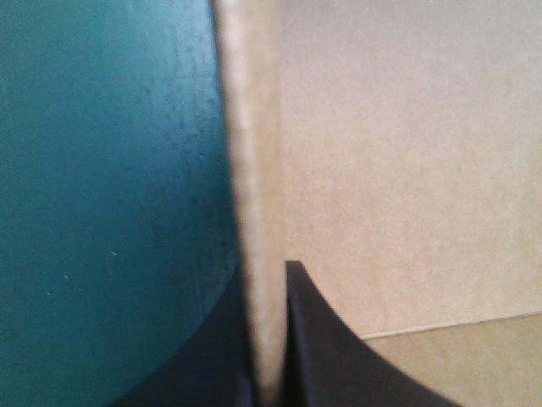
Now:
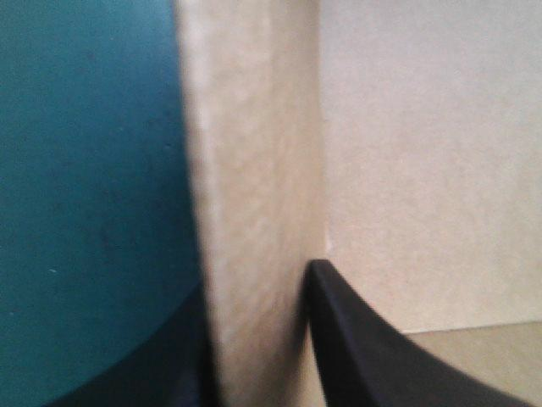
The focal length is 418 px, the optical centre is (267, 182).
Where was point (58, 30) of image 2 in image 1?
[125, 73]
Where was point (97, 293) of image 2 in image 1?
[147, 272]
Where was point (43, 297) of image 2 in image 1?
[105, 275]
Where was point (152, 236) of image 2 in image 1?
[190, 224]
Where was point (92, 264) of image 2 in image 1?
[144, 247]
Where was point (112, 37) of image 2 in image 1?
[163, 77]
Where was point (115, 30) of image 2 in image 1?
[166, 72]
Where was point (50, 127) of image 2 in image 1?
[117, 142]
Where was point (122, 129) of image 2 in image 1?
[169, 142]
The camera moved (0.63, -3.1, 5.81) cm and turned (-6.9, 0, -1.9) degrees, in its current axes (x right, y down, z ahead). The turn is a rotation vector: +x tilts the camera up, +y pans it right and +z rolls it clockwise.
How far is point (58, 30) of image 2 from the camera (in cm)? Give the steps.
Same point in image 1: (125, 73)
Lens distortion: small
With the camera's turn undone = (125, 73) rotated by (6.9, 0, 1.9) degrees = (124, 12)
Disparity in x = 124 - 58 = 66 px
Pixels from centre = 124 - 267 = -143 px
Depth = (focal length * move right - pixels from centre * move ahead) / disparity = (418 * 0.63 - (-143) * 5.81) / 66 = (263.34 - (-830.83)) / 66 = 1094.17 / 66 = 16.6 cm
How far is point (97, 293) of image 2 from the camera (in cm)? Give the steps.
Same point in image 1: (147, 272)
Lens distortion: small
With the camera's turn undone = (147, 272) rotated by (6.9, 0, 1.9) degrees = (147, 216)
Disparity in y = 216 - 293 = -77 px
Pixels from centre = 216 - 182 = 34 px
Depth = (focal length * move down - pixels from centre * move ahead) / disparity = (418 * (-3.1) - 34 * 5.81) / (-77) = (-1295.8 - 197.54) / (-77) = -1493.34 / (-77) = 19.4 cm
